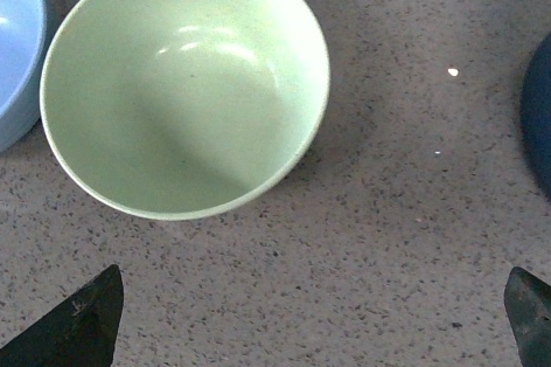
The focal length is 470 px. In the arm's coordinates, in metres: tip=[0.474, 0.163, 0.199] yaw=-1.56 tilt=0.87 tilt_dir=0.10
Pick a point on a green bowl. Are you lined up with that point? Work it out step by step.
Green bowl: at (185, 84)
Spot straight below the gripper: (309, 310)
Error right in the picture ≈ -0.070 m
Error up in the picture ≈ 0.124 m
Picture right, in the arm's axes = (cos(yaw), sin(yaw)) = (cos(-1.56), sin(-1.56)) = (0.011, -1.000)
Picture up, in the arm's axes = (-sin(yaw), cos(yaw)) = (1.000, 0.011)
Move = error right × picture right + error up × picture up = -0.070 × (0.011, -1.000) + 0.124 × (1.000, 0.011) = (0.123, 0.071) m
New position = tip + move = (0.474, 0.163) + (0.123, 0.071) = (0.597, 0.234) m
Distance to move = √(0.123² + 0.071²) = 0.142 m
Lined up (within 0.02 m)? 0.142 ≥ 0.02, so no
